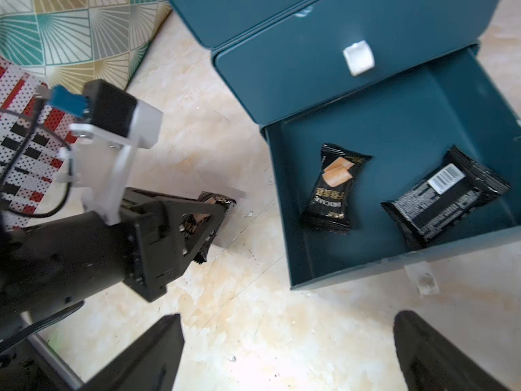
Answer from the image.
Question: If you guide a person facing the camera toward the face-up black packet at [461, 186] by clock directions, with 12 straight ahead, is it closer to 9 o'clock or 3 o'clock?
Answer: 9 o'clock

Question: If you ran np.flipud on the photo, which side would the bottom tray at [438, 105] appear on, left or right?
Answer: Right

